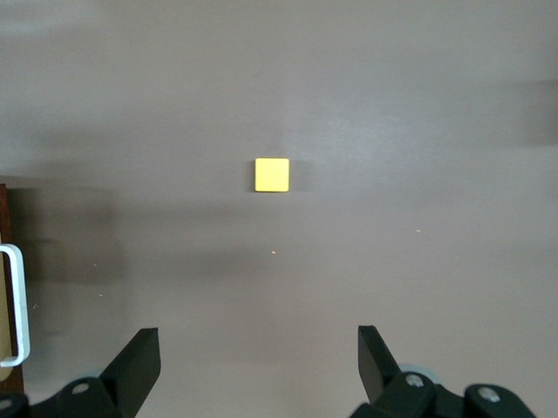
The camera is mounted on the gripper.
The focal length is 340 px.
gripper aperture needed for the yellow block near [272, 170], in millimetres?
Answer:
50 mm
